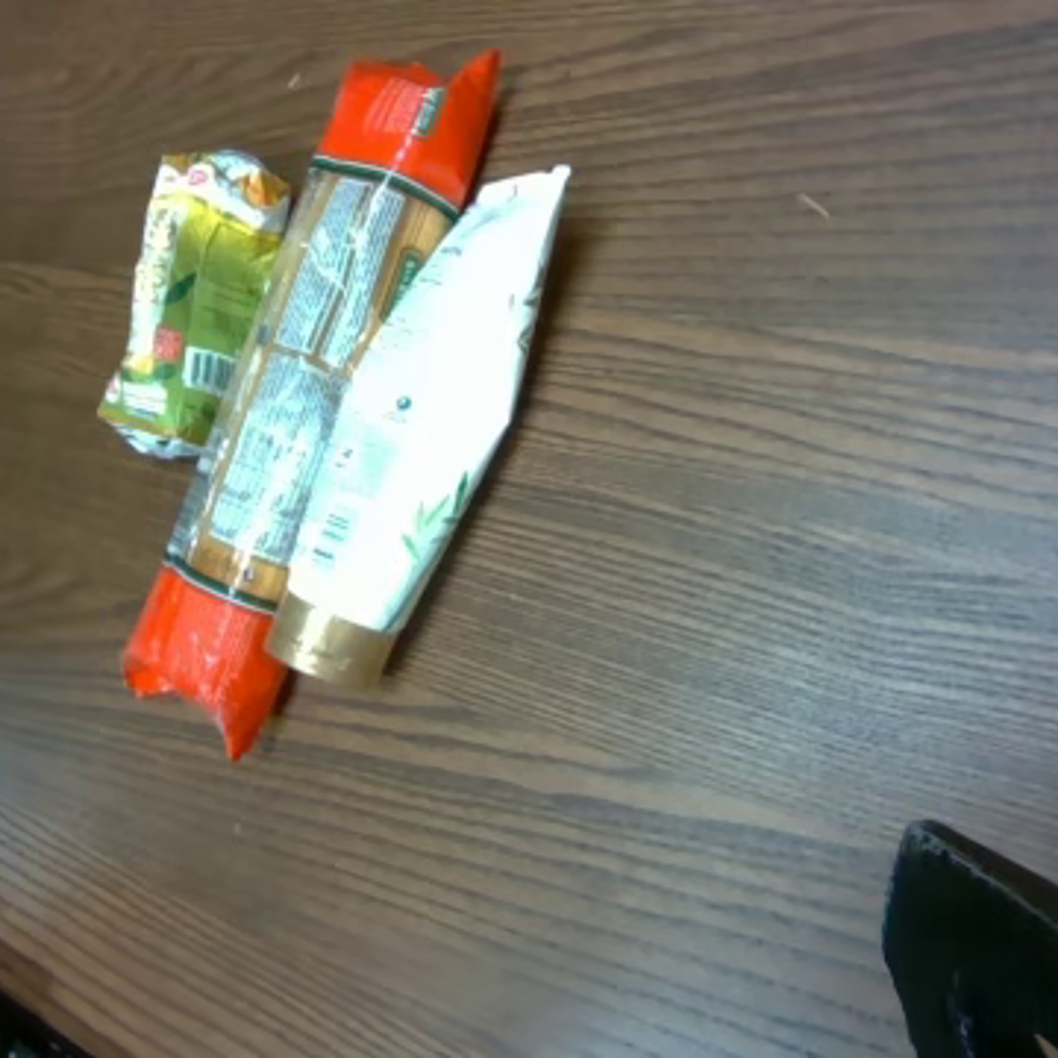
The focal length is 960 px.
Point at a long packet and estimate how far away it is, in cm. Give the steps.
Location: (401, 151)
Opposite edges: (191, 701), (431, 75)
Size in pixels = √((431 − 191)² + (701 − 75)²) = 670 px
Actual size ≈ 27.4 cm
Depth = focal length × actual size ÷ size in pixels = 960 × 27.4 ÷ 670 = 39.3 cm
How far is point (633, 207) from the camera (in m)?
0.38
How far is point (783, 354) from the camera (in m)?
0.34
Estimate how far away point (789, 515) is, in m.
0.33
